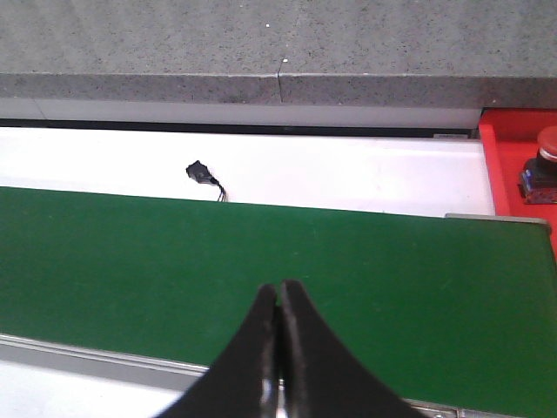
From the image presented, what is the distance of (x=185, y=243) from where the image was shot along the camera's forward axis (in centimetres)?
37.2

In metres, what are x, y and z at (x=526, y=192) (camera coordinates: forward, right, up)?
(0.425, 0.245, 0.006)

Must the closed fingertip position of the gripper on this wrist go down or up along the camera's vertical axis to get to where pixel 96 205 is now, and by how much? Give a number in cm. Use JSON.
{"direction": "up", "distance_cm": 2.5}

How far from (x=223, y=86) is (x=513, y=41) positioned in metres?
0.32

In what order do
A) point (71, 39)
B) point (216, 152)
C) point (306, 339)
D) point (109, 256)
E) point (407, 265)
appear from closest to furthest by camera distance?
1. point (306, 339)
2. point (407, 265)
3. point (109, 256)
4. point (216, 152)
5. point (71, 39)

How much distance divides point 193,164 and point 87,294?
21.3 cm

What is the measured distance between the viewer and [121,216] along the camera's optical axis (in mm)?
400

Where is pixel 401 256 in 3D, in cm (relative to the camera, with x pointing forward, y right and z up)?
(33.7, 9.8, -4.5)

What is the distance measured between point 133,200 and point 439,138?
0.35m

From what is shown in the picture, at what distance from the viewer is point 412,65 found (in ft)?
1.49

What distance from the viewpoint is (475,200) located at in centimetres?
44.8

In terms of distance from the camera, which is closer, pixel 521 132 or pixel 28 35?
pixel 521 132

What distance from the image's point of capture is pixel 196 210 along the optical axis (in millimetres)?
393

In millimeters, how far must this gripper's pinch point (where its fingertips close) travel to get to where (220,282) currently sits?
234

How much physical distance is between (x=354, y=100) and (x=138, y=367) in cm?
34.1

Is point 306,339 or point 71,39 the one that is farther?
point 71,39

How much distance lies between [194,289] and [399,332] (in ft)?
0.52

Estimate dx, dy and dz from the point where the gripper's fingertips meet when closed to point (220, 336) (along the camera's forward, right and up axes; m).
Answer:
(0.197, -0.043, -0.068)

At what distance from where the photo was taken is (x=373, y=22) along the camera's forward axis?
0.52 m

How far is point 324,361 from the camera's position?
0.246ft

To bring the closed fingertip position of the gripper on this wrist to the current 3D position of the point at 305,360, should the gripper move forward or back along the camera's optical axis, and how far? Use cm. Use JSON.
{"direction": "back", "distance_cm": 4.1}

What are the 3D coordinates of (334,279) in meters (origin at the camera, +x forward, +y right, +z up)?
(0.332, 0.045, -0.062)

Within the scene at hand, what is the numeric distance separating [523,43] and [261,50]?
11.18 inches

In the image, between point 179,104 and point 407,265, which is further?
point 179,104

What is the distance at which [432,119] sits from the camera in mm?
502

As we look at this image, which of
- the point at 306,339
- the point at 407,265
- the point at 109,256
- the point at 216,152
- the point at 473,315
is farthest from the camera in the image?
the point at 216,152

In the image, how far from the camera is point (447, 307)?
0.31 metres
